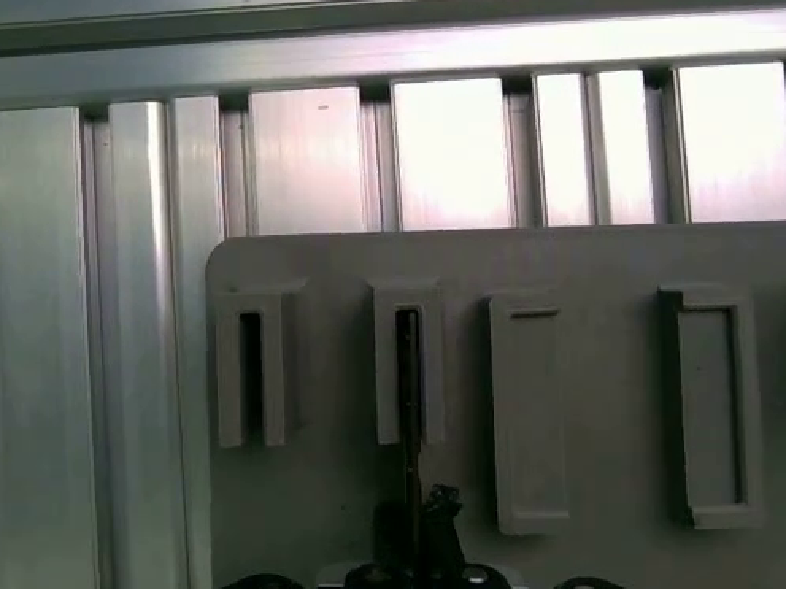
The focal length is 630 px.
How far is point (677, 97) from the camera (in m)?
0.17
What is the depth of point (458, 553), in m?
0.12
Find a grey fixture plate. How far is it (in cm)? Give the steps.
Position in the image: (626, 451)
Opposite edges: (540, 231), (548, 587)
Size in pixels = √((548 - 540)² + (587 - 231)²) = 356 px
Physical size ≈ 9.3 cm
Depth = focal length × physical size / size in pixels = 630 × 9.3 / 356 = 16.5 cm
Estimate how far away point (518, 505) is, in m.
0.15
